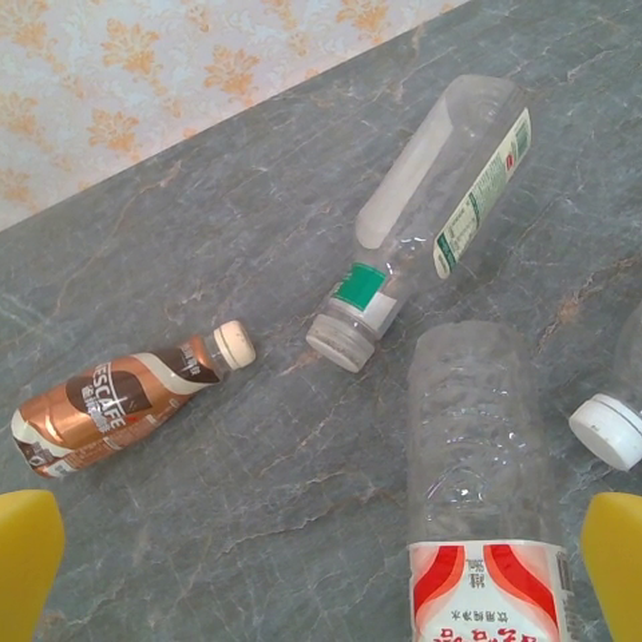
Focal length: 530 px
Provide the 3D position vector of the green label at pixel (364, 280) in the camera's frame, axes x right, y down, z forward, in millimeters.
[30, -25, 315]
